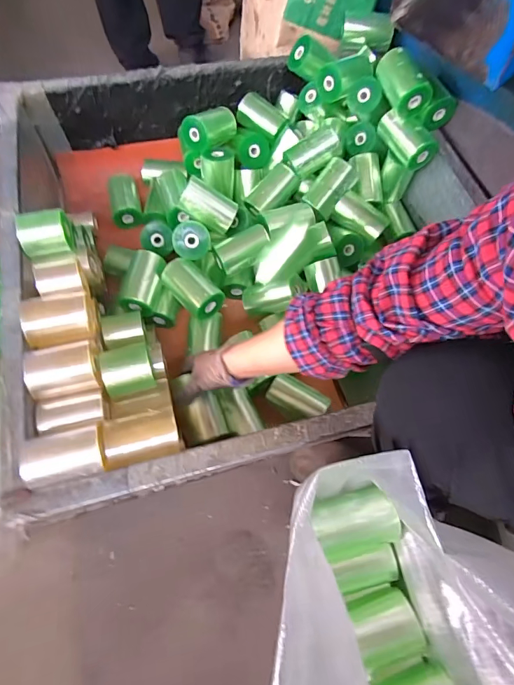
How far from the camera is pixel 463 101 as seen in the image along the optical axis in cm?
74.5

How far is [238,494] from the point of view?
63.8 cm

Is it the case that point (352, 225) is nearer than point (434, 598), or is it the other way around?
point (434, 598)

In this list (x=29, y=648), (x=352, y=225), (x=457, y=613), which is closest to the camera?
(x=457, y=613)

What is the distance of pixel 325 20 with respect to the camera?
848mm

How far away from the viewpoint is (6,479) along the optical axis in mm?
461

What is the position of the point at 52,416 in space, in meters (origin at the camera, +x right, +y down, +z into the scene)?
(-0.272, 0.098, 0.524)

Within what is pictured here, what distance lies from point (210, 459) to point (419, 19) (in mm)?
789

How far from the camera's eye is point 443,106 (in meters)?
0.72

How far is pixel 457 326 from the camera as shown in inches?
11.84

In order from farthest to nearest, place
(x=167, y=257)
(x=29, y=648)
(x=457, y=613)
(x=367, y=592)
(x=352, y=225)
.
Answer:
1. (x=352, y=225)
2. (x=167, y=257)
3. (x=29, y=648)
4. (x=367, y=592)
5. (x=457, y=613)

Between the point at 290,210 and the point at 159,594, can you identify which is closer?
the point at 159,594

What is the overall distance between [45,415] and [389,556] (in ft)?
1.58

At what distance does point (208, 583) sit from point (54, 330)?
1.406ft

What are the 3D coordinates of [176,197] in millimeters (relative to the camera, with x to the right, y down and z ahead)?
(-159, -288, 780)

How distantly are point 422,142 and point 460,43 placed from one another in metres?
0.15

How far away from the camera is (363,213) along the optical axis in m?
0.78

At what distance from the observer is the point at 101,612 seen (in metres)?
0.55

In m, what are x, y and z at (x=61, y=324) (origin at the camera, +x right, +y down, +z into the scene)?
(-0.276, -0.025, 0.556)

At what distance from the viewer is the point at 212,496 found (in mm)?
636

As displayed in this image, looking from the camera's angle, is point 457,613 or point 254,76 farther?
point 254,76

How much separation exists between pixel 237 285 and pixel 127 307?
21.2 cm

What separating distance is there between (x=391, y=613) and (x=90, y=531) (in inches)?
17.27
